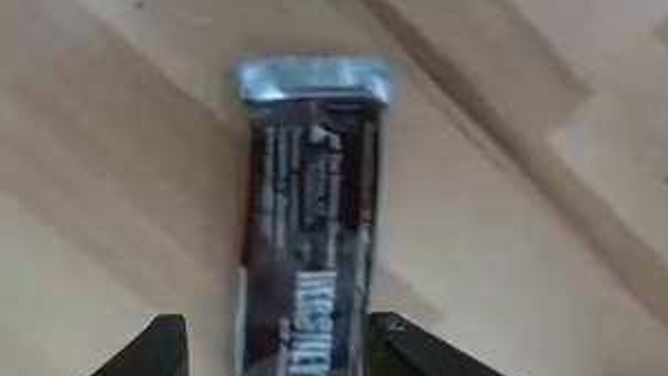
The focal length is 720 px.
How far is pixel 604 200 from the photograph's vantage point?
0.172 m

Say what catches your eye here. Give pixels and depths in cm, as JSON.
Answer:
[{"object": "dark candy bar", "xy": [308, 270], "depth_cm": 15.5}]

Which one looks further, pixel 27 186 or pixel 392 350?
pixel 27 186

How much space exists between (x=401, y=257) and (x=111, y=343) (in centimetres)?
7.1

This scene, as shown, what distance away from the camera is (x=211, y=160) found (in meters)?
0.157

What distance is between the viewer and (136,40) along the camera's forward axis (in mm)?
148

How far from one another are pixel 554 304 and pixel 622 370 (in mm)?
26

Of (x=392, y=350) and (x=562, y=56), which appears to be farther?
(x=562, y=56)

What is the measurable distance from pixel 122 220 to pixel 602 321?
11.5 centimetres

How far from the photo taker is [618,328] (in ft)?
0.594

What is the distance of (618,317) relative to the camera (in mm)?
180

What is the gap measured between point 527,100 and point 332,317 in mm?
63

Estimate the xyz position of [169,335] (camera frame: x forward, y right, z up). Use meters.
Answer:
(0.093, -0.022, -0.020)

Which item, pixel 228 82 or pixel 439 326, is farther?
pixel 439 326

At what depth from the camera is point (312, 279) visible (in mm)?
156

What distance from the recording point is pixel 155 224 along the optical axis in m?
0.159

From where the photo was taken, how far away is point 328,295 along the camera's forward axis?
0.515 ft

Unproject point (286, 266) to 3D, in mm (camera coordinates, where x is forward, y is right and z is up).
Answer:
(155, -11, -17)
